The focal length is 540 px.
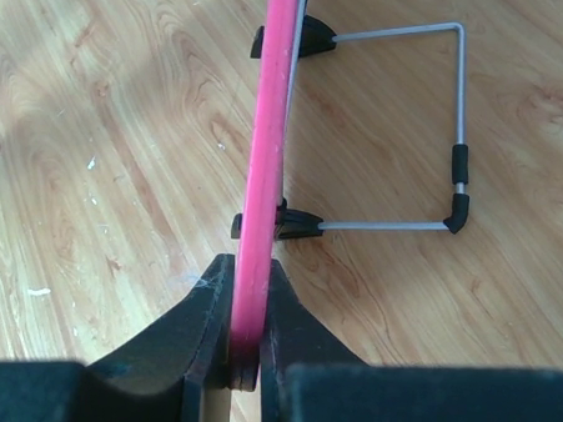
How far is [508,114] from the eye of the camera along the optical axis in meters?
0.352

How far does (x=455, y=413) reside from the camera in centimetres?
3.2

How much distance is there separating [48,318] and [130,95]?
0.767 ft

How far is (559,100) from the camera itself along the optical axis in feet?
1.110

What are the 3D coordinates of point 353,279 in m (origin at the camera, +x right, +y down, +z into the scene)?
(0.050, 0.047, 0.375)

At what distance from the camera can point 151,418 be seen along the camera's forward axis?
0.150 feet

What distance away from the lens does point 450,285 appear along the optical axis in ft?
1.126

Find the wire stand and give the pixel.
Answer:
[461,105]

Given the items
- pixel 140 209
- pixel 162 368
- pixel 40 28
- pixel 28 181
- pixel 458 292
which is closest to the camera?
pixel 162 368

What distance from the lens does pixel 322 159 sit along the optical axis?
0.410 m

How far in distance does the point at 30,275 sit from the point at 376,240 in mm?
367

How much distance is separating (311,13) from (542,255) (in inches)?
10.52

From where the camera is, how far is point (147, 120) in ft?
1.695

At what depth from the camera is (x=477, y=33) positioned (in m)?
0.376

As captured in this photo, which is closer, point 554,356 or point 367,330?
point 554,356

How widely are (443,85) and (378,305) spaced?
6.29 inches

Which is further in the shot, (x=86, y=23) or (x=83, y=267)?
(x=86, y=23)

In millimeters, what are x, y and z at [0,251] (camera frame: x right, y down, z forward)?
(-306, 44, 577)
